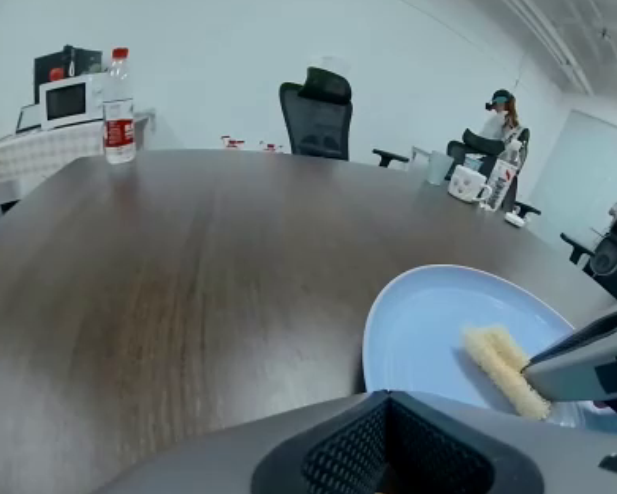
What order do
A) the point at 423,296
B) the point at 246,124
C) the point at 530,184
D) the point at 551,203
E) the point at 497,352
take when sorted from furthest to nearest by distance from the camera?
the point at 530,184
the point at 551,203
the point at 246,124
the point at 423,296
the point at 497,352

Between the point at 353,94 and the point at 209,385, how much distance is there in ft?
9.625

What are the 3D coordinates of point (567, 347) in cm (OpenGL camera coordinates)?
(18.1, -7.0, -9.7)

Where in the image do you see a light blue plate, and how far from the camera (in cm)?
(423,330), 17.5 cm

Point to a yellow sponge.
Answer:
(505, 368)

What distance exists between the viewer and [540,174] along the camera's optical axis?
3.107 metres

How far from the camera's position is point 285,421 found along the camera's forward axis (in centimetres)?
7.5

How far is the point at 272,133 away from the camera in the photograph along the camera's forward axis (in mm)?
2470

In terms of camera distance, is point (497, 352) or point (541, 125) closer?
point (497, 352)

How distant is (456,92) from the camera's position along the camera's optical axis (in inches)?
99.84

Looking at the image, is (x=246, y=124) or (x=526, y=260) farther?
(x=246, y=124)

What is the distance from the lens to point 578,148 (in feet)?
7.904

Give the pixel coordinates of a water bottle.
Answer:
(119, 108)

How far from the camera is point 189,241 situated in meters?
0.272

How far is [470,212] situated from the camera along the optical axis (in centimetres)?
54.3

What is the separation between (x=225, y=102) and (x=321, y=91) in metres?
1.278

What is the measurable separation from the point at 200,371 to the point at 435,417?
0.145 m

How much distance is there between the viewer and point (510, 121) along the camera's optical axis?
173.2cm

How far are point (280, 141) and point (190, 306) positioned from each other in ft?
8.519

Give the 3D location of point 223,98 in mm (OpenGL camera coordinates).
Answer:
(-871, 1410, -2227)
